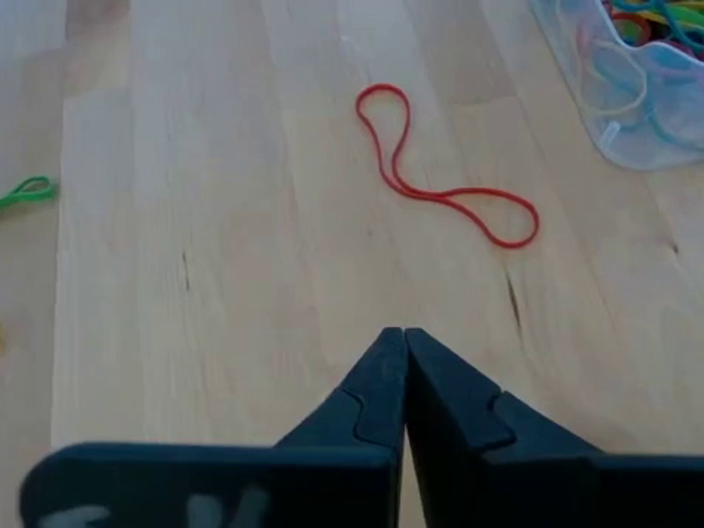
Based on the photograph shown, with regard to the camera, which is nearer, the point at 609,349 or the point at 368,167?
the point at 609,349

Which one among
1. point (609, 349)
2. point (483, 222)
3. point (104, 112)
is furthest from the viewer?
point (104, 112)

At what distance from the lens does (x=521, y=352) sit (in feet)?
0.74

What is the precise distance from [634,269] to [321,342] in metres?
0.16

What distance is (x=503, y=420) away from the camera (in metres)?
0.07

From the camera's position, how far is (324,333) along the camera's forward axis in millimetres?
238

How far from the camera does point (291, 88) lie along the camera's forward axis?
0.30 metres

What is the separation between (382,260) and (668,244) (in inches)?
5.74

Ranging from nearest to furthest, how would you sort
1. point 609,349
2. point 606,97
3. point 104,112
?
point 609,349
point 606,97
point 104,112

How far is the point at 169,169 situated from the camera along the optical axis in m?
0.28

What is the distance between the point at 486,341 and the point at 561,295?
0.147ft

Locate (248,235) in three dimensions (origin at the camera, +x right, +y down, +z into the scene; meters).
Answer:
(-0.057, -0.016, 0.261)

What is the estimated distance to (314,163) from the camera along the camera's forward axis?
0.28 meters

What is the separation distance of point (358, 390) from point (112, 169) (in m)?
0.27

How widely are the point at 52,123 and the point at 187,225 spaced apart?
4.96 inches

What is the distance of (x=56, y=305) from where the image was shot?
0.25m

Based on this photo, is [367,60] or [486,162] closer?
[486,162]

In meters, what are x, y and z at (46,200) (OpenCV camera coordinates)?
(-0.183, -0.038, 0.279)

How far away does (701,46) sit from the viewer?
25.6 centimetres

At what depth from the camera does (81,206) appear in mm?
276

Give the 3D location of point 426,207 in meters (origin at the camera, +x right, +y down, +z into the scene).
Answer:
(0.040, -0.031, 0.260)

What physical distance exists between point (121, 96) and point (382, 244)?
0.657 ft

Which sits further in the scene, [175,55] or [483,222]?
[175,55]
